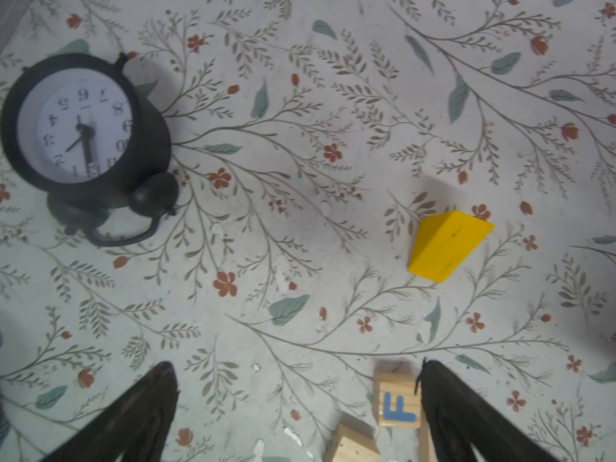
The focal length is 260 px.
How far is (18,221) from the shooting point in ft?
0.62

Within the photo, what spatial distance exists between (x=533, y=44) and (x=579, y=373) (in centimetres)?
25.5

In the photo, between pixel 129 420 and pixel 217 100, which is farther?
pixel 217 100

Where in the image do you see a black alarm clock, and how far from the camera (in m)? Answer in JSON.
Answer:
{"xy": [82, 132], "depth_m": 0.164}

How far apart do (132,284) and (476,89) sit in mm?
312

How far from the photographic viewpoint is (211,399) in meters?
0.19

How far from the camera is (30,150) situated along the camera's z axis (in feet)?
0.53

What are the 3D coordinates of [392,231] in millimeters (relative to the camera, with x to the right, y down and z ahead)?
(66, 0, 207)

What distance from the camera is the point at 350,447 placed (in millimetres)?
181

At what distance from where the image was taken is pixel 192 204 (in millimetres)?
198

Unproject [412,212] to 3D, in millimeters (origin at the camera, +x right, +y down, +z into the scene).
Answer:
(83, -14, 210)

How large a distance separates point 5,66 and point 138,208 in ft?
0.53

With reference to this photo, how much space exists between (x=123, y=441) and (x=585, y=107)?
0.36 m

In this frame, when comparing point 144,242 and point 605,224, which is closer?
point 144,242

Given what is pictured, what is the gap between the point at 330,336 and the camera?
19.9 centimetres

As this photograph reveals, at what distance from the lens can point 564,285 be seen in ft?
0.70

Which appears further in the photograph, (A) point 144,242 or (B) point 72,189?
(A) point 144,242

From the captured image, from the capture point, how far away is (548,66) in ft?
0.74
